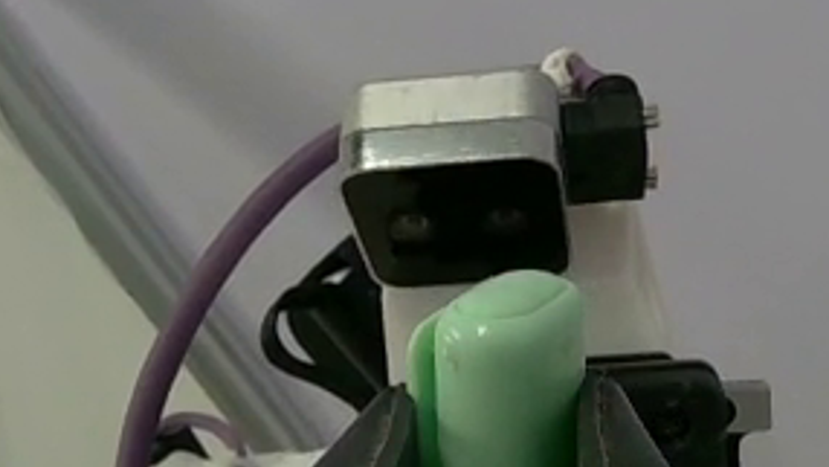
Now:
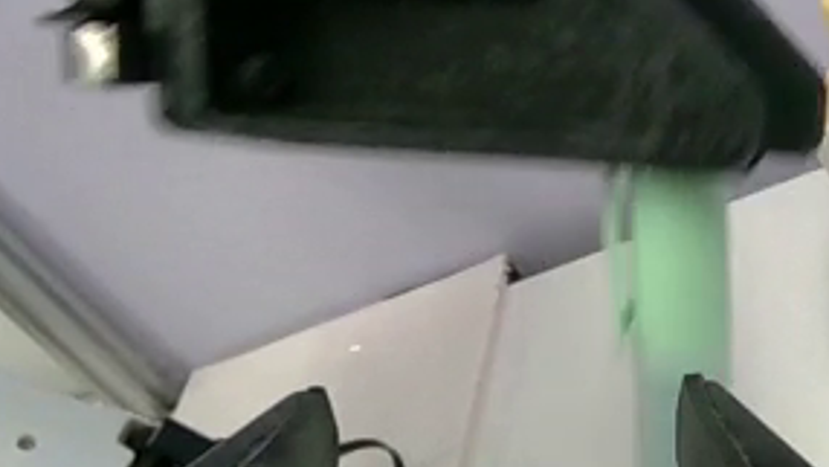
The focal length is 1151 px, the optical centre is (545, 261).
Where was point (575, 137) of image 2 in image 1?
moved
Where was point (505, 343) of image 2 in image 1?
out of view
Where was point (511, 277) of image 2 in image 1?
out of view
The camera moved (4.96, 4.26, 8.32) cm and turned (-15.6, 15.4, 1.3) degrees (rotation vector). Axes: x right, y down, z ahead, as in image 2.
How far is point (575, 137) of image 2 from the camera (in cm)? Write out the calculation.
Match in image 1: it moved, so can't triangulate
Depth ≈ 15.5 cm
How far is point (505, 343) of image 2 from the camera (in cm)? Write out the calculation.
Match in image 1: out of view, so can't triangulate
Depth ≈ 64.7 cm
